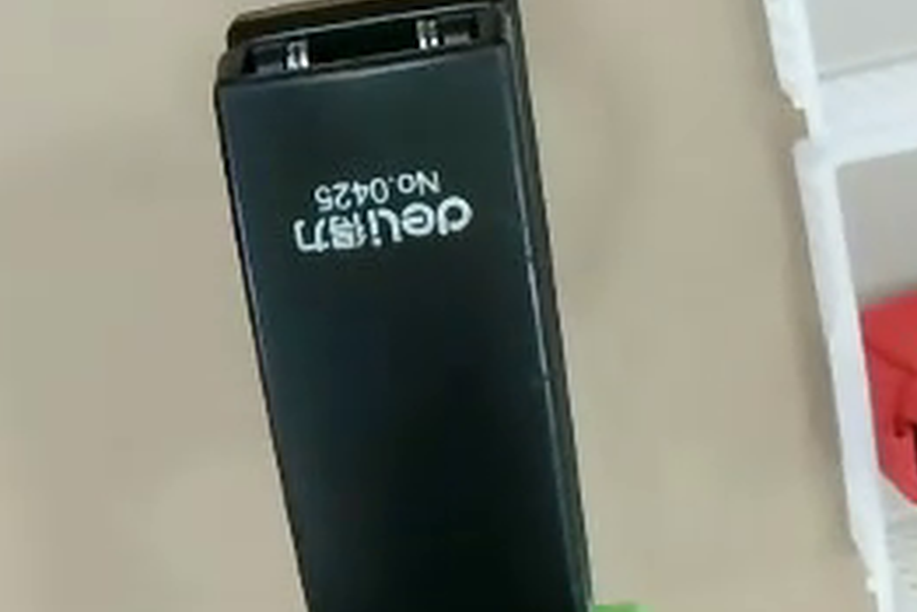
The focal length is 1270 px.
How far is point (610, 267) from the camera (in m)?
0.523
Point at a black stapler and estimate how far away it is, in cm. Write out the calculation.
Position in the image: (421, 470)
Endpoints: (293, 527), (578, 491)
Span in pixels = √((578 − 293)² + (527 − 491)²) = 287 px
Real span ≈ 2.6 cm
Depth = focal length × real span ÷ span in pixels = 1270 × 2.6 ÷ 287 = 11.5 cm
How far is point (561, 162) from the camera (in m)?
0.507
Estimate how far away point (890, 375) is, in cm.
48.6
